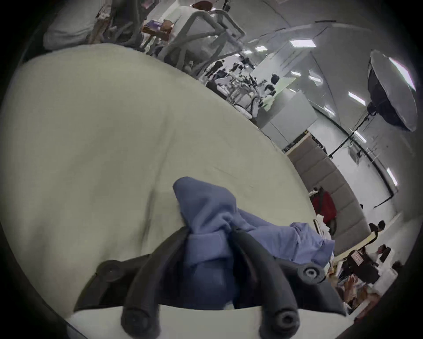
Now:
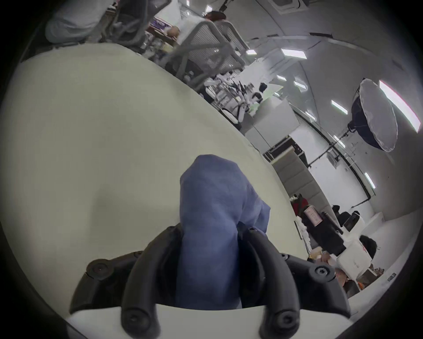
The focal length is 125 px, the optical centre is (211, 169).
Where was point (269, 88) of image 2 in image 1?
[282, 81]
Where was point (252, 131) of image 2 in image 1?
[268, 126]
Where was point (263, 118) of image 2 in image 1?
[278, 112]
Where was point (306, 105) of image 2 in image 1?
[324, 99]
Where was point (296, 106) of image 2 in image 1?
[313, 101]
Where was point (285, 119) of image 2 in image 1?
[302, 112]
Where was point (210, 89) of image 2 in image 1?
[222, 87]
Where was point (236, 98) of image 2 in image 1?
[249, 94]
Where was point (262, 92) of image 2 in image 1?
[274, 84]
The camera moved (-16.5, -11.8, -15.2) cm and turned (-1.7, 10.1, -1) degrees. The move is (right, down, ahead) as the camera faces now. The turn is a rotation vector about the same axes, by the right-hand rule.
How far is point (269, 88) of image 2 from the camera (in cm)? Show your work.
Same point in image 1: (282, 81)
Lens distortion: too large to triangulate
Depth ~ 316.0 cm
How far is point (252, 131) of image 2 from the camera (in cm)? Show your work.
Same point in image 1: (268, 126)
Lens distortion: too large to triangulate
Depth ~ 322.5 cm
